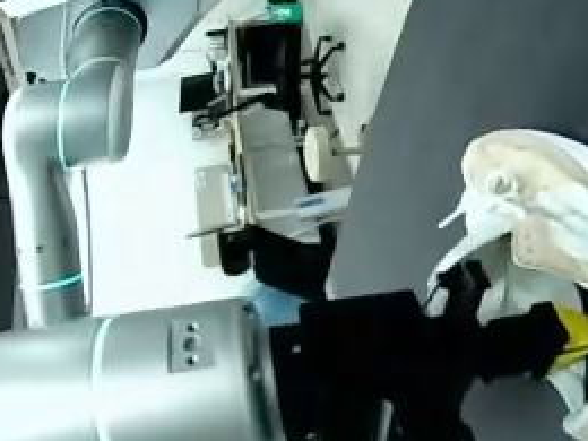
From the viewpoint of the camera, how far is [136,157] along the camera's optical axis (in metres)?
4.421

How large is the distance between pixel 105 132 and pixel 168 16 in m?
0.300

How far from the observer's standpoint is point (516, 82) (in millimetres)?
400

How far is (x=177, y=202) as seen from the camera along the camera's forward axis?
418.0 centimetres

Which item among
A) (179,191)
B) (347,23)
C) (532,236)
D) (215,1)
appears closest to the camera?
(532,236)

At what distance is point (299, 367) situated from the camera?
0.215 meters

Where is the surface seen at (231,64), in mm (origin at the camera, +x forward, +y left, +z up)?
(4271, 639, 1436)

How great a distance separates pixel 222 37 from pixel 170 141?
1.226 metres

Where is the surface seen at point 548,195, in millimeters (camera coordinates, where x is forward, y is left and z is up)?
(289, -168, 21)

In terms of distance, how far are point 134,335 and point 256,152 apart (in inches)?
166.94

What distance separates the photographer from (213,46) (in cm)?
484.0

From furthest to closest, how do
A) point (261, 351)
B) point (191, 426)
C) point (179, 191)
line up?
point (179, 191)
point (261, 351)
point (191, 426)

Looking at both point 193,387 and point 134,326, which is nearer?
point 193,387

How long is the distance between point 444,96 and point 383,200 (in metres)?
0.263

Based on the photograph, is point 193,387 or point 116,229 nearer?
point 193,387

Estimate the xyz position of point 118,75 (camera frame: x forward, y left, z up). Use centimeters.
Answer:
(60.6, 24.9, 20.0)

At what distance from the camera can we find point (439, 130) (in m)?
0.556

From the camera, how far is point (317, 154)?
8.930 ft

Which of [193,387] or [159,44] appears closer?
[193,387]

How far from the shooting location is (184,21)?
784 mm

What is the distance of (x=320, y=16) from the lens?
406.6 centimetres

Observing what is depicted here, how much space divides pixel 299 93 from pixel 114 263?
7.145 feet

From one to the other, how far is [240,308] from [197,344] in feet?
0.093
